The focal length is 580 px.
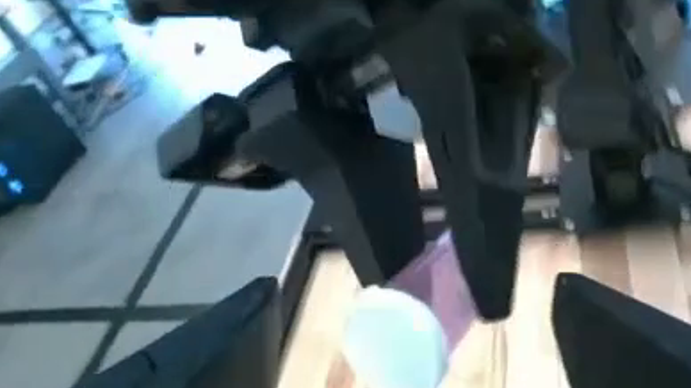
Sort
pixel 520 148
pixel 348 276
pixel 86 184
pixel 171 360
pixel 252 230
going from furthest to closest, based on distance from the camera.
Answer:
1. pixel 86 184
2. pixel 252 230
3. pixel 348 276
4. pixel 520 148
5. pixel 171 360

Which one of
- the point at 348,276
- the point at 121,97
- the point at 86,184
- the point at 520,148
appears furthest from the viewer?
the point at 121,97

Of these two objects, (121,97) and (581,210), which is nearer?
(581,210)

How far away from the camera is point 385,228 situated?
172mm

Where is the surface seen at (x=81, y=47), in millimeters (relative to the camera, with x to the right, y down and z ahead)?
(-1849, -1027, 4084)

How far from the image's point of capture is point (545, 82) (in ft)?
0.54

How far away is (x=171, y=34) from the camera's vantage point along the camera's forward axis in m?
4.39

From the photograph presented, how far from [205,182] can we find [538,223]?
0.48 m

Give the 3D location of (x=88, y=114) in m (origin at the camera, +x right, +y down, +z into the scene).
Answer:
(-1.637, -0.504, 3.714)

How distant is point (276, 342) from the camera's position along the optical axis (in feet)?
0.33

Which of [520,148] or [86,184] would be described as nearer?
[520,148]

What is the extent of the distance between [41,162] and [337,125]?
354.8 centimetres

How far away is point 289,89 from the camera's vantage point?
6.91 inches

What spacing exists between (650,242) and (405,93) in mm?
499

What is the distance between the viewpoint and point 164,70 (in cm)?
394.6

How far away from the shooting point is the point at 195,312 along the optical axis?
6.715 feet

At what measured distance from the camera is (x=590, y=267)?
0.56 m

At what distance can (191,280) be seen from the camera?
85.70 inches

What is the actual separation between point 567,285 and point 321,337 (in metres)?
0.56

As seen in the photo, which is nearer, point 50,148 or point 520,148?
point 520,148

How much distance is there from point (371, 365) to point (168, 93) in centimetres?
373.4

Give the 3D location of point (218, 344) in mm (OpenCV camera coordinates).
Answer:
(-17, 20, 76)

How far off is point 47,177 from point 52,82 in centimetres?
64.9
